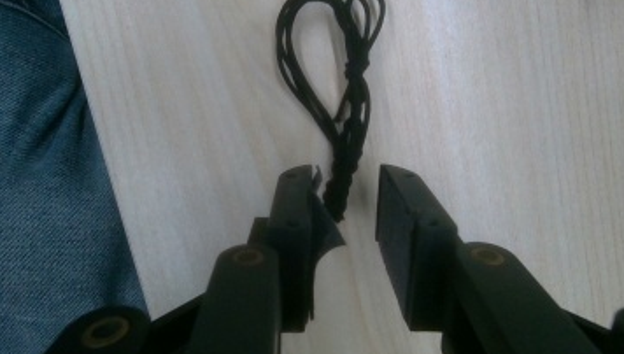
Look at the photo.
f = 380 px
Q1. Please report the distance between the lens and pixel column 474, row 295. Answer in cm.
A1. about 6.1 centimetres

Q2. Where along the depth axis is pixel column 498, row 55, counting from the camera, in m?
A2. about 0.115 metres

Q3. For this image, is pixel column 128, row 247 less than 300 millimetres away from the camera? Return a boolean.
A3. true

